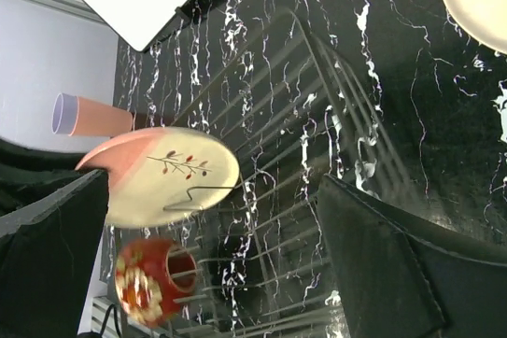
Which thirds line would the held plate located at column 168, row 174 have to cross the centre of the frame to reach: right or left?
Answer: right
After mirroring the image top-to-bottom, is the held plate located at column 168, row 174 on the left or right side?
Answer: left
If this photo were flipped left to right, which half would the bowl located at column 149, row 281 appear in, left or right?
Answer: right
